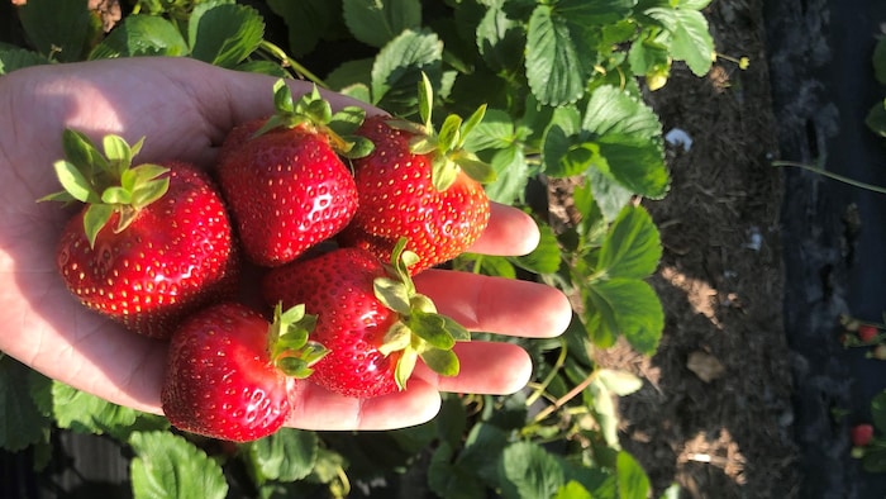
Input: how wide the ripe strawberry at x=143, y=237 is, in centimetres? Round it. Just the number.
Output: 5
Input: I'm wondering how far the ripe strawberry at x=143, y=237 is from the strawberry calyx at x=415, y=322. Give it in centimetres. Round it. Just the number.
Output: 7
Input: Sanity check: how long is the strawberry calyx at x=415, y=322 really, in centimetres? Round it. Just the number.
Output: 3
Input: quick check: the green stem at x=549, y=375 or the strawberry calyx at x=415, y=322 closer to cam?
Output: strawberry calyx
Input: camera to the ripe strawberry at x=143, y=237 distance pls
Give it in centimetres. Round it. Just the number.
Output: 33
